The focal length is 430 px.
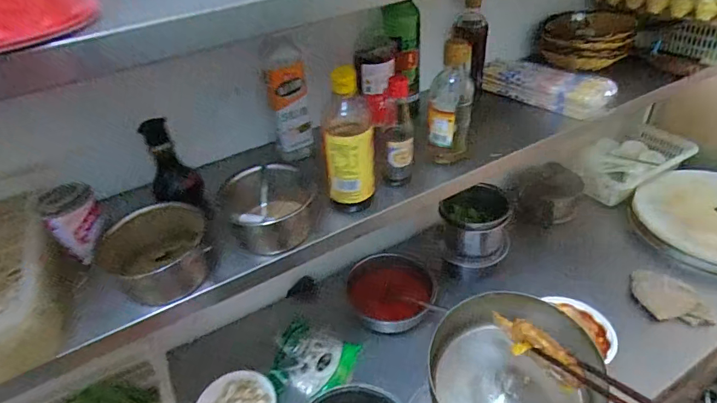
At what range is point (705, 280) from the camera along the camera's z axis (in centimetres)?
96.6

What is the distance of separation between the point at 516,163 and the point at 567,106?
37.3 centimetres

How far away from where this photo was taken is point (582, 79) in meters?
0.798

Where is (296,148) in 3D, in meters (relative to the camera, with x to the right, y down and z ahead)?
(-0.107, -0.091, 0.730)

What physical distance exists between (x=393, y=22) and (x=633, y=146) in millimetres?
986

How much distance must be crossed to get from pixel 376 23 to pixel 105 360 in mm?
779

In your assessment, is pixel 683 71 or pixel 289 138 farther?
pixel 683 71

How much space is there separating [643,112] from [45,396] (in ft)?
5.419

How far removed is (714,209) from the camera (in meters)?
1.054

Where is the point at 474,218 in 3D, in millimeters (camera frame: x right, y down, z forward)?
(259, 40, 962)

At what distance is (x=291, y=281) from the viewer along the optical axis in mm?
1000

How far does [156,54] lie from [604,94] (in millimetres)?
726

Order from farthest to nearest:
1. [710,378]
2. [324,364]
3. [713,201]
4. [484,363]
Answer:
1. [710,378]
2. [713,201]
3. [324,364]
4. [484,363]

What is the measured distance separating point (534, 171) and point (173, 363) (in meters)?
0.988

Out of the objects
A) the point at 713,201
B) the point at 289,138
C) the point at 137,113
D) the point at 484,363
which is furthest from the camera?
the point at 713,201

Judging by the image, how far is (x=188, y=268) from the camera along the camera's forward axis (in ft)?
1.759

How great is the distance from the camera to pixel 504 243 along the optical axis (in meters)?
0.978

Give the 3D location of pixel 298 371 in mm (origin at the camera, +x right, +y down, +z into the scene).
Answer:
(-119, 336, 833)

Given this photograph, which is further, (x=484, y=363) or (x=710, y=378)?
(x=710, y=378)

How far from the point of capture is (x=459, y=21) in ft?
2.864

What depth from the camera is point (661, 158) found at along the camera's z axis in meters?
1.261

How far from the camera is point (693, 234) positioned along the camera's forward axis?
98.9 cm

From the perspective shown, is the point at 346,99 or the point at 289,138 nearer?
the point at 346,99
